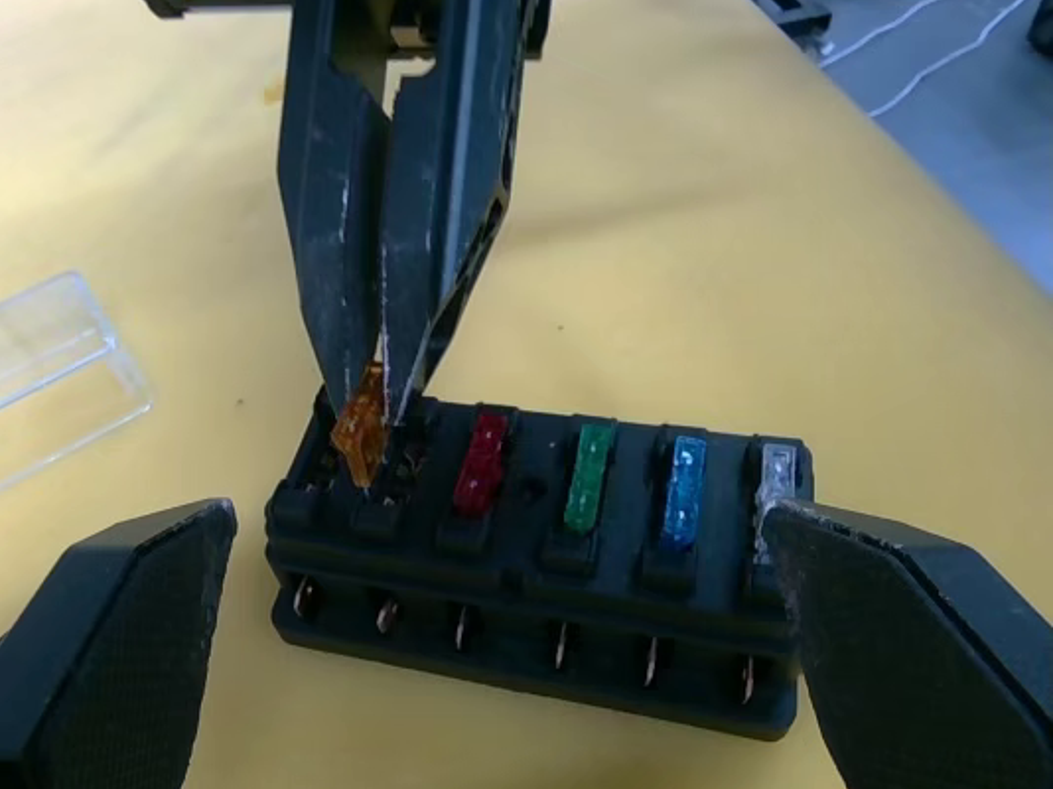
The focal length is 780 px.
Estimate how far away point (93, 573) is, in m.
0.072
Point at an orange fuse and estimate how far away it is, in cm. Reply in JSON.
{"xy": [357, 434], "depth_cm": 12.3}
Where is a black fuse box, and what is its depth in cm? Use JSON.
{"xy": [633, 616], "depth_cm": 12.7}
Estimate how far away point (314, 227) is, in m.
0.116
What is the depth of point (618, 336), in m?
0.196
